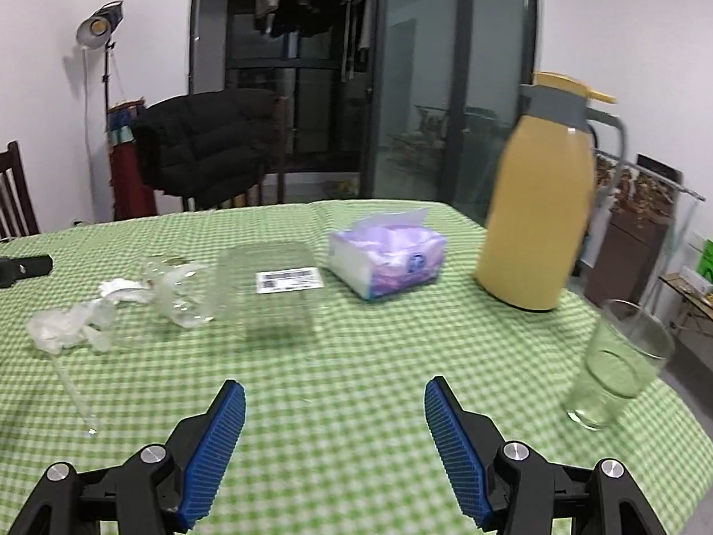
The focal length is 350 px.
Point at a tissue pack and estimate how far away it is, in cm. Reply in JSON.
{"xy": [387, 258], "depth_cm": 39.7}
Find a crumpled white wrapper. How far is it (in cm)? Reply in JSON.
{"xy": [66, 328], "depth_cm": 30.5}
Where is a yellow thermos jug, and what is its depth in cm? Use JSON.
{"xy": [538, 201], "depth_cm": 35.8}
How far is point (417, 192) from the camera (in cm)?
230.3
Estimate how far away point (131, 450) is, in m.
0.221
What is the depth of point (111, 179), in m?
1.449
